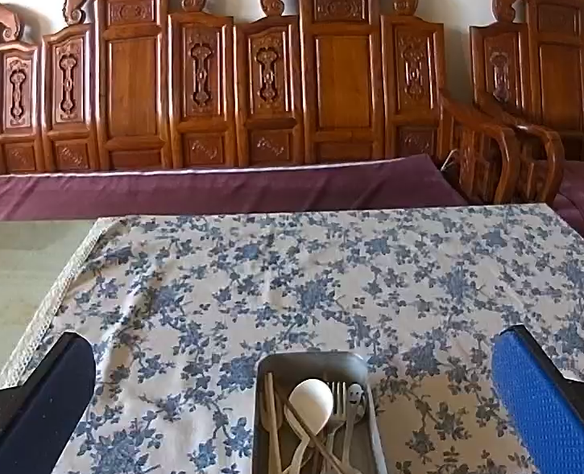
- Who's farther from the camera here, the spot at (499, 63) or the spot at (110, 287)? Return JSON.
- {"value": "spot at (499, 63)"}
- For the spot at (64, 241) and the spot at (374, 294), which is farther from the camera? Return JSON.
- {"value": "spot at (64, 241)"}
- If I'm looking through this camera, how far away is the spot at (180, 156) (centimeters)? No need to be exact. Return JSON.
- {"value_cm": 162}
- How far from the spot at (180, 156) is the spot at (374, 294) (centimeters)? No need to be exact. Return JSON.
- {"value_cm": 106}
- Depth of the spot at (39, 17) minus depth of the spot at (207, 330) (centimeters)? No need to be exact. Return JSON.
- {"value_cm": 84}
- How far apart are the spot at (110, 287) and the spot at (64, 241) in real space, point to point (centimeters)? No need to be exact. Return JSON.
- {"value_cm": 22}
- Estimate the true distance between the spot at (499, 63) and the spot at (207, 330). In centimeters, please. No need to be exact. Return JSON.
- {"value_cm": 141}
